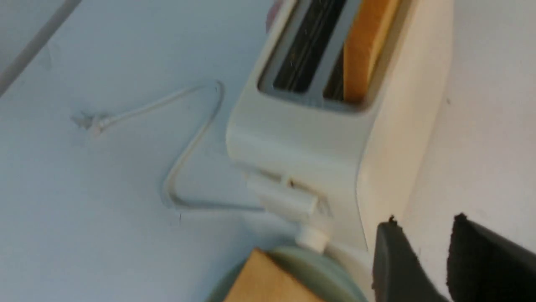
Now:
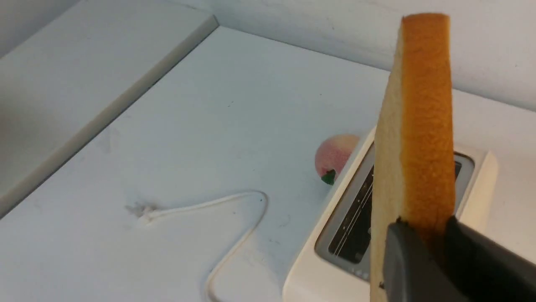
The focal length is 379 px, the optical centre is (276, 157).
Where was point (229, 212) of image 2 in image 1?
[184, 107]
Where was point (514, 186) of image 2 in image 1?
[479, 35]
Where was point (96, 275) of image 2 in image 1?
[50, 189]
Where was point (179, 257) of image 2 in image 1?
[134, 159]
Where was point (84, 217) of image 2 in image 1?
[31, 137]
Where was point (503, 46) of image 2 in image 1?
out of view
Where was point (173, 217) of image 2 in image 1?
[125, 122]
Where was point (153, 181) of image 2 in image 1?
[99, 91]
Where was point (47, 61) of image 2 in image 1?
out of view
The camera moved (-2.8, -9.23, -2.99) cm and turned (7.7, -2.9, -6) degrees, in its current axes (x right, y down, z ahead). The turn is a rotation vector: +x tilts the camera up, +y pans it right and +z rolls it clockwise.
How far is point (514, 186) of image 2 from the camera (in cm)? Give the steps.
Match in image 1: (479, 35)
Lens distortion: small
Without the rotation = (479, 35) rotated by (-7.7, 2.9, 6) degrees = (507, 109)
Disparity in y = 109 - 186 = -77 px
Pixels from centre = 109 - 157 = -48 px
Depth = (focal length * move down - pixels from centre * move ahead) / disparity = (379 * (-9.23) - (-48) * (-2.99)) / (-77) = (-3498.17 - 143.52) / (-77) = -3641.69 / (-77) = 47.3 cm
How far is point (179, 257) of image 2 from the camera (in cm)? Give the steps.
Match in image 1: (134, 159)
Lens distortion: small
Without the rotation = (134, 159) rotated by (-7.7, 2.9, 6) degrees = (152, 196)
Disparity in y = 196 - 257 = -61 px
Pixels from centre = 196 - 157 = 39 px
Depth = (focal length * move down - pixels from centre * move ahead) / disparity = (379 * (-9.23) - 39 * (-2.99)) / (-61) = (-3498.17 - (-116.61)) / (-61) = -3381.56 / (-61) = 55.4 cm
